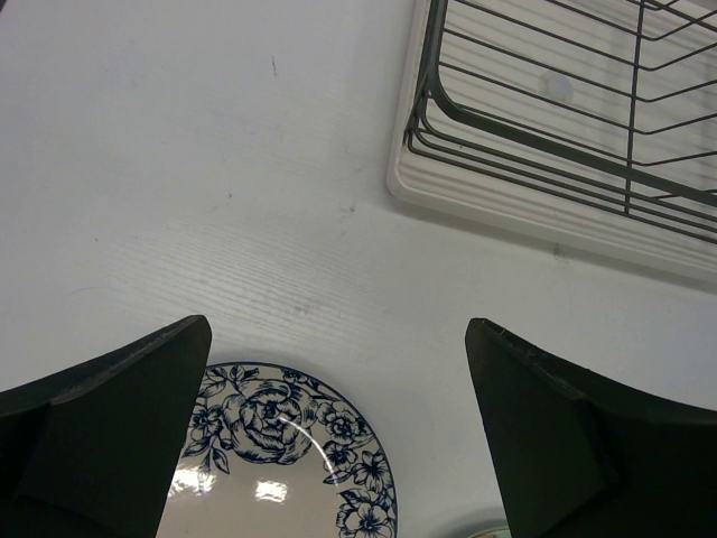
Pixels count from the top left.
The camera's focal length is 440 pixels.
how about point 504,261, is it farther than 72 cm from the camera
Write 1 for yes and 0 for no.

0

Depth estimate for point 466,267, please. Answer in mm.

Close to 366 mm.

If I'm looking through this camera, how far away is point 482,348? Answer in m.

About 0.14 m from the camera.

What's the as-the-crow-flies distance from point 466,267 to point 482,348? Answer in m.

Approximately 0.24 m.

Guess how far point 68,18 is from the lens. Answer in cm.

About 32 cm.

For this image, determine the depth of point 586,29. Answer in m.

That's 0.40 m.

